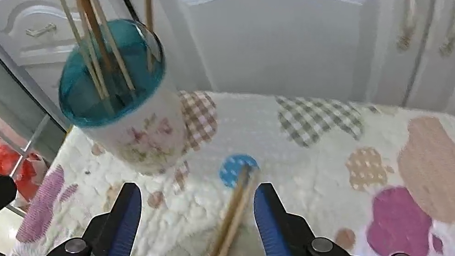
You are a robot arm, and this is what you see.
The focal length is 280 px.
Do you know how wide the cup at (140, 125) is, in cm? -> 10.4 centimeters
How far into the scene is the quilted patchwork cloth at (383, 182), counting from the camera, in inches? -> 9.3 inches
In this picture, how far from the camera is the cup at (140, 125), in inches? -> 10.1 inches
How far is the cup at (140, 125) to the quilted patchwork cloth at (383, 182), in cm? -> 24.9 centimeters
